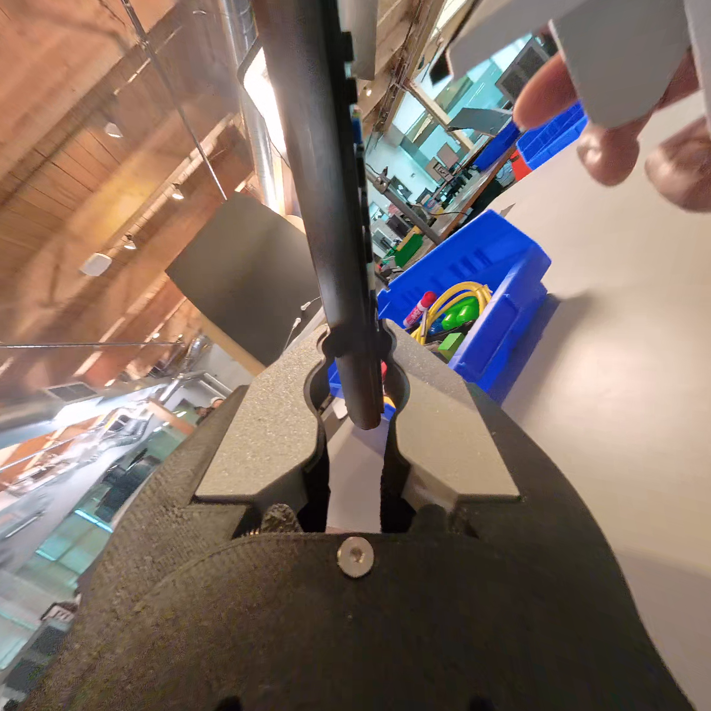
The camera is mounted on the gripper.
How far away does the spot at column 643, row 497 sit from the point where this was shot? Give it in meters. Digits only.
0.13

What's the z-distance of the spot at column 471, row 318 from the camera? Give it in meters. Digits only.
0.35

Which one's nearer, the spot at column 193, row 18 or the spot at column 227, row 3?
spot at column 227, row 3

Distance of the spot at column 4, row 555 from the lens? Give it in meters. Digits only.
4.73

